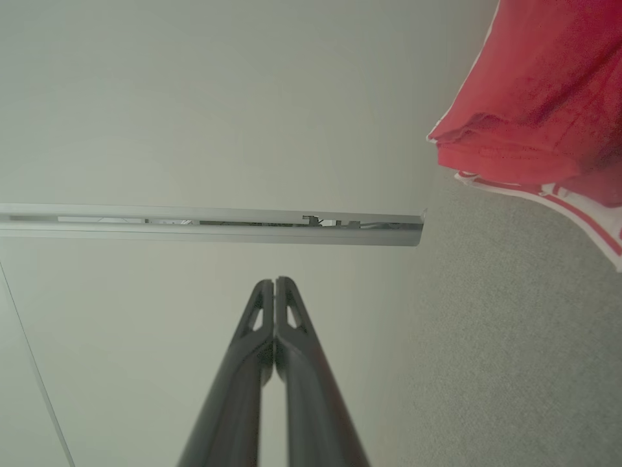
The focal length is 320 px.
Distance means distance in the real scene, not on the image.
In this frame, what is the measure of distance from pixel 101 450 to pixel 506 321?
126.1cm

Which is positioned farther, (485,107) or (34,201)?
(34,201)

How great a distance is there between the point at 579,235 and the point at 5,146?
37.44 inches

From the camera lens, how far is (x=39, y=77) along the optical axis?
0.590 m

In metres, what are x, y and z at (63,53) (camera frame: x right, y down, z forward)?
(-0.481, -0.353, 0.582)

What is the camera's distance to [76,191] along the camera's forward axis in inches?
26.30

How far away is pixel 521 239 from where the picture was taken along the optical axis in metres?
0.232

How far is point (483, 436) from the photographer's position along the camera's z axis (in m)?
0.246

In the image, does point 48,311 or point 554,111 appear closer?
point 554,111

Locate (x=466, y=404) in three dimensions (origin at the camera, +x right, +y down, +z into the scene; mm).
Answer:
(132, 145, 274)

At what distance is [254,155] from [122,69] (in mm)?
304

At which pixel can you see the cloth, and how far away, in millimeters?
[564, 96], 138 millimeters

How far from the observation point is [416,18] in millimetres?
607

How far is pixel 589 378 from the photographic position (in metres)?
0.166

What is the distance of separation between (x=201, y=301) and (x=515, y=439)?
69.6 centimetres

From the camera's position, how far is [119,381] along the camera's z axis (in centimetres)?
83.4

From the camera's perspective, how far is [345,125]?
66.2cm

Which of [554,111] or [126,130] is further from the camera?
[126,130]
